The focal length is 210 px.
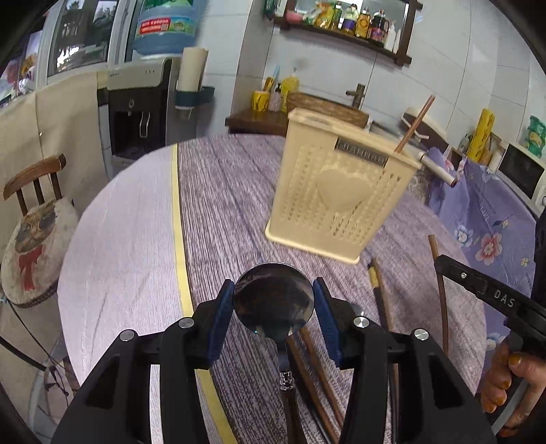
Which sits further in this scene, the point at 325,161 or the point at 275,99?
the point at 275,99

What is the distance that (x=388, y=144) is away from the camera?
21.6 centimetres

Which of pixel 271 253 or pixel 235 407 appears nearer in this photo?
pixel 235 407

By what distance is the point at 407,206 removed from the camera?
1.486 feet

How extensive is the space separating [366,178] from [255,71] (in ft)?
3.316

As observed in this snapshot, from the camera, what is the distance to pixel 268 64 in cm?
91.9

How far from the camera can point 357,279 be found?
9.72 inches

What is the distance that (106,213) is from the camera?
23.6cm

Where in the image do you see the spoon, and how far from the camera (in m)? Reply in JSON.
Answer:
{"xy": [273, 302], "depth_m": 0.106}

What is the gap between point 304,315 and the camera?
0.106m

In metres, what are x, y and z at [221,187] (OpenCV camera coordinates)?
(-0.087, -0.070, 0.339)

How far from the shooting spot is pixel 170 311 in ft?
0.553

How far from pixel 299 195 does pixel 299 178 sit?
0.020 meters

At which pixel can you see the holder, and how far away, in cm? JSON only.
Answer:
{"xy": [341, 195], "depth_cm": 20.6}

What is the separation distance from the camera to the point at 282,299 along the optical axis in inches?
4.19

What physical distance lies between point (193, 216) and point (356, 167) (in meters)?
0.213

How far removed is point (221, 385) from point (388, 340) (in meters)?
0.136

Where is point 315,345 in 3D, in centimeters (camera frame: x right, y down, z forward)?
(4.0, 11.0, 17.4)

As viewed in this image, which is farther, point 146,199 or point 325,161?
point 146,199
